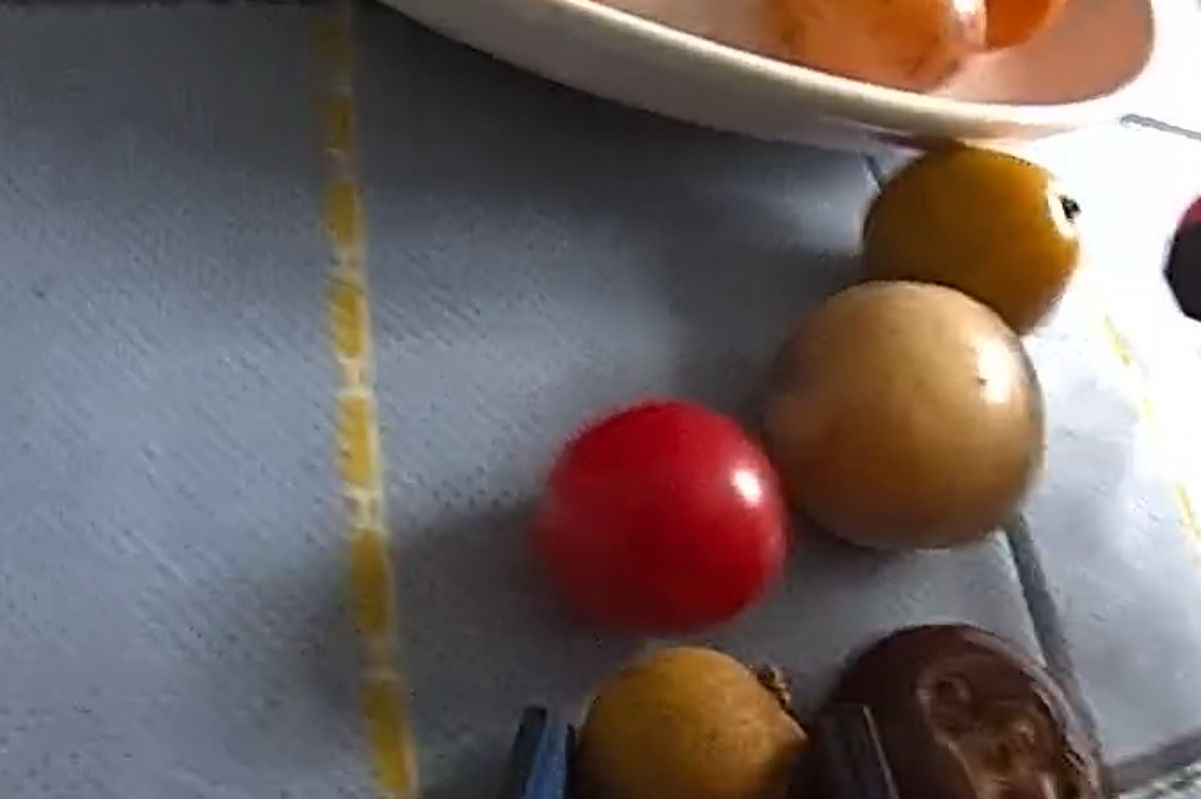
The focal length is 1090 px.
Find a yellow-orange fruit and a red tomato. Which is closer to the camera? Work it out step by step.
Yellow-orange fruit: at (970, 233), depth ≈ 17.2 cm
Red tomato: at (660, 514), depth ≈ 12.9 cm
Depths: 12.9 < 17.2
Answer: red tomato
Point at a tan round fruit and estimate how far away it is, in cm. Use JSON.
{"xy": [905, 416], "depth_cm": 14.8}
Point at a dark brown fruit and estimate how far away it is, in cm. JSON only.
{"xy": [976, 753], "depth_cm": 13.2}
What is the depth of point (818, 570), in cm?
16.2
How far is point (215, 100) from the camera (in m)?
0.166
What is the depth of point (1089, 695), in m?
0.172
